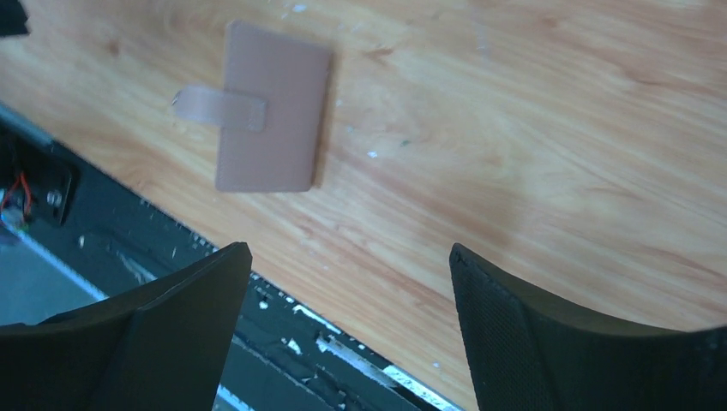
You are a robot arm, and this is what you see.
| point (372, 189) depth (from camera) (metres) | 0.277 |
| point (380, 279) z-depth (metres) | 0.283 |
| point (531, 349) depth (from camera) (metres) | 0.077 |
| point (380, 279) distance from point (51, 392) (metres) | 0.236 |
